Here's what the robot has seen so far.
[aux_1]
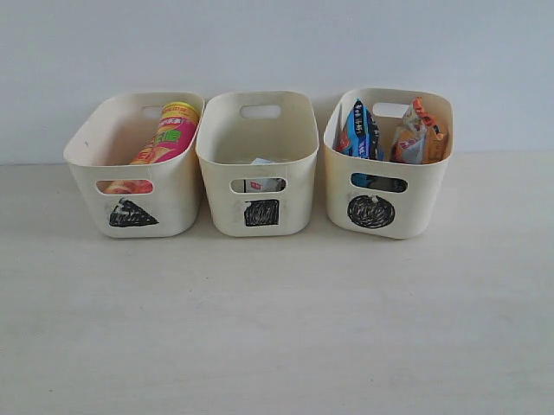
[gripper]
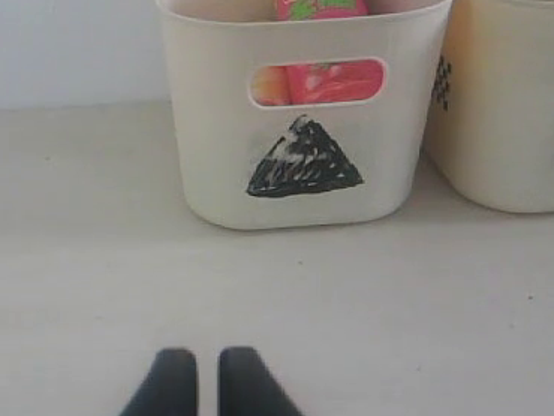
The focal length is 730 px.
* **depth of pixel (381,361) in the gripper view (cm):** 38
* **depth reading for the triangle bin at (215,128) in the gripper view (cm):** 44
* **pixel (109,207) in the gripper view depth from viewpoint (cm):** 51
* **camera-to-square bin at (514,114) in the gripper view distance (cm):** 47
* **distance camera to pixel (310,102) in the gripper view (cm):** 46
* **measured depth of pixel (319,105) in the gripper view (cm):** 43
